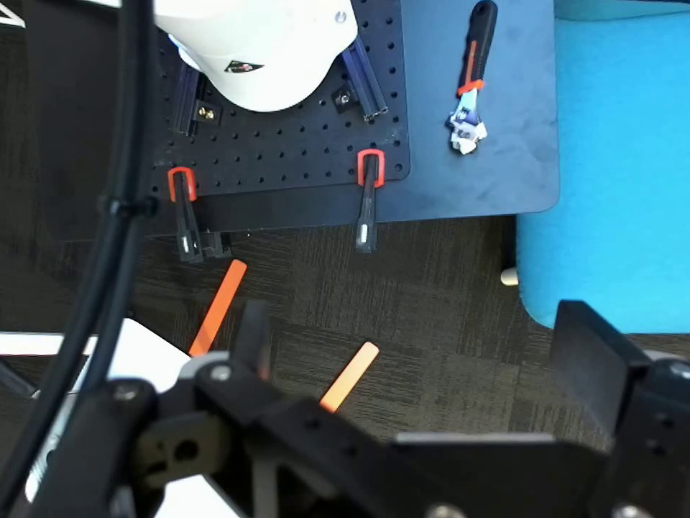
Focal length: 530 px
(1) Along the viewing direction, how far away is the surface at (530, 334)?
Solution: approx. 150.7 centimetres
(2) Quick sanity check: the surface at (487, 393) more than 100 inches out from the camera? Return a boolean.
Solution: false
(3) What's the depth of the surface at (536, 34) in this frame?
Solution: approx. 52.1 centimetres
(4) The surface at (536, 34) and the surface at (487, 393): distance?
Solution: approx. 119.6 centimetres
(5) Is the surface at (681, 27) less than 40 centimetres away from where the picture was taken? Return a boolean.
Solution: false
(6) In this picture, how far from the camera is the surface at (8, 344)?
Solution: approx. 129.8 centimetres
